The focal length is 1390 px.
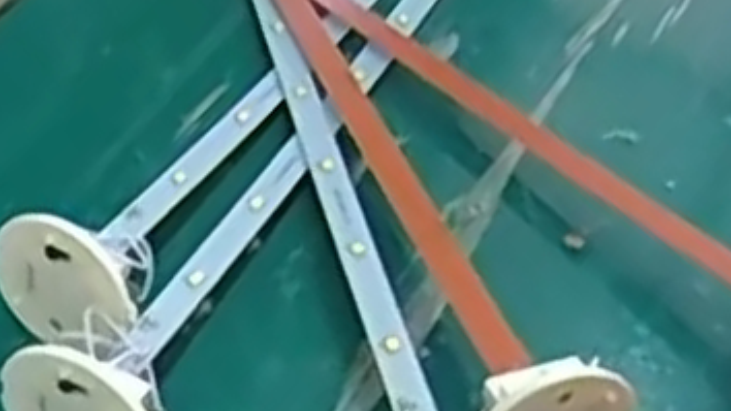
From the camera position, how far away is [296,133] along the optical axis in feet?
1.285

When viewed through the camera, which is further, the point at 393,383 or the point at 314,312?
the point at 314,312

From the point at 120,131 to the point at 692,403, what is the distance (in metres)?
0.174

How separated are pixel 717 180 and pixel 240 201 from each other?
138mm

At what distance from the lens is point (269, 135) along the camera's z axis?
39.0cm

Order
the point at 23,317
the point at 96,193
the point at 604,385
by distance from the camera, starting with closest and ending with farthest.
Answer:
the point at 604,385 → the point at 23,317 → the point at 96,193

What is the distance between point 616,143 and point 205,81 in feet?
0.400

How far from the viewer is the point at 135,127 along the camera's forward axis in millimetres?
398

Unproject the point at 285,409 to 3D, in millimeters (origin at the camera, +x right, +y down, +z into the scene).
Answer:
(-19, 50, 340)

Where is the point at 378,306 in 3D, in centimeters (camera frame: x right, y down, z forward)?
(0.3, 2.5, 34.4)

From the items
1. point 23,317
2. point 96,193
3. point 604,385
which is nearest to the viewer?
point 604,385

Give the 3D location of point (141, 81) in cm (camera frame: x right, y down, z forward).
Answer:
(-6.7, -3.7, 41.3)

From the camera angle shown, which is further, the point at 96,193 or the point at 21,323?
the point at 96,193

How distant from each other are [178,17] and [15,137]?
0.071 meters

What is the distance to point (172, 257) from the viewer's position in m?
0.347

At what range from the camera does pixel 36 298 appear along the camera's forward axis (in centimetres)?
33.7

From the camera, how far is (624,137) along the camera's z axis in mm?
412

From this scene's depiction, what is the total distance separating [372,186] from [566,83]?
86 mm

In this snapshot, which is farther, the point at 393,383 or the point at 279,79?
the point at 279,79

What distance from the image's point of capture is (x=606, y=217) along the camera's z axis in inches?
14.92

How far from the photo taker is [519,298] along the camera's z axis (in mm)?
400

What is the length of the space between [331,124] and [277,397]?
8.7 cm

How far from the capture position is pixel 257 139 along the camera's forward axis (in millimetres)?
387
